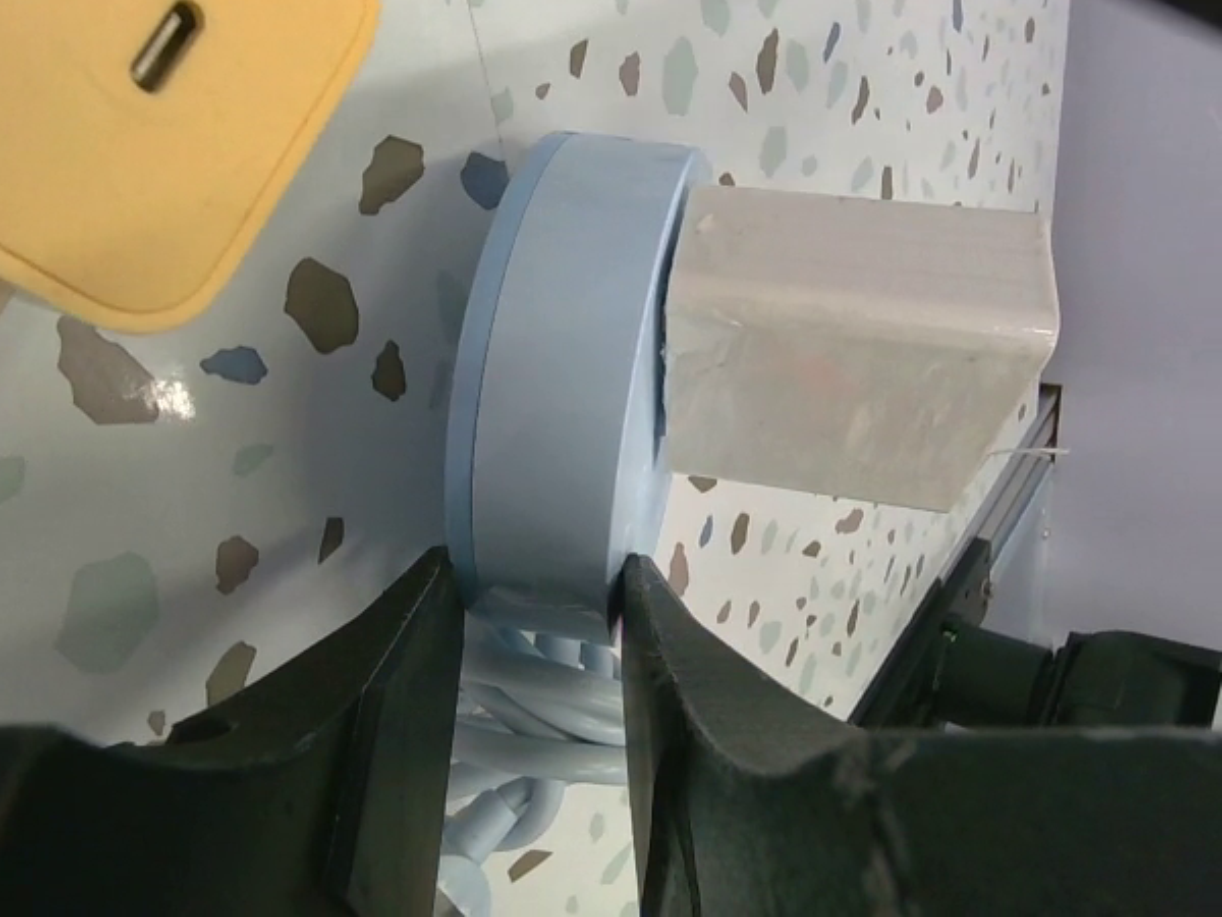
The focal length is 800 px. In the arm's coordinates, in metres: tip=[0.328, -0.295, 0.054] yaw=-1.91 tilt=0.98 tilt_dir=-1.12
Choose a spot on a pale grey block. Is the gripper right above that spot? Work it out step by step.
Pale grey block: pixel (856, 357)
Where the gripper would land: (402, 513)
Gap right in the image: about 0.018 m
Gap up in the image: about 0.041 m
Image right, in the arm's axes = (cos(yaw), sin(yaw)) = (cos(-1.91), sin(-1.91)) = (-0.333, -0.943)
Image up, in the arm's axes = (-sin(yaw), cos(yaw)) = (0.943, -0.333)
Move = gap right * image right + gap up * image up = 0.018 * (-0.333, -0.943) + 0.041 * (0.943, -0.333) = (0.033, -0.031) m
Target = tip + move = (0.328, -0.295) + (0.033, -0.031) = (0.361, -0.326) m
Distance to move = sqrt(0.033^2 + (-0.031)^2) = 0.045 m
Lined up (within 0.02 m)? 0.045 >= 0.02, so no
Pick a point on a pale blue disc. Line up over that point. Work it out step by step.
Pale blue disc: pixel (550, 345)
Where the gripper would land: (402, 513)
Gap right in the image: about -0.014 m (measured parallel to the ground, though from here the point appears right of the landing spot)
Gap up in the image: about 0.043 m
Image right, in the arm's axes = (cos(yaw), sin(yaw)) = (cos(-1.91), sin(-1.91)) = (-0.333, -0.943)
Image up, in the arm's axes = (-sin(yaw), cos(yaw)) = (0.943, -0.333)
Move = gap right * image right + gap up * image up = -0.014 * (-0.333, -0.943) + 0.043 * (0.943, -0.333) = (0.045, -0.001) m
Target = tip + move = (0.328, -0.295) + (0.045, -0.001) = (0.373, -0.296) m
Distance to move = sqrt(0.045^2 + (-0.001)^2) = 0.045 m
Already lined up (within 0.02 m)? 0.045 >= 0.02, so no
